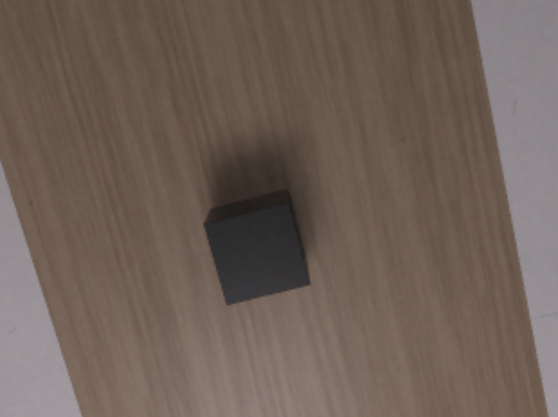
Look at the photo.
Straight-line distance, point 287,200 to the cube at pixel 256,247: 0.9 inches.
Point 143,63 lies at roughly 15.2 inches from the camera.
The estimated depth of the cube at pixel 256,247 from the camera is 14.3 inches.
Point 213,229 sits 14.2 inches from the camera.
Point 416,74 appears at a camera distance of 15.2 inches.
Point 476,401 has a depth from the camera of 16.3 inches.
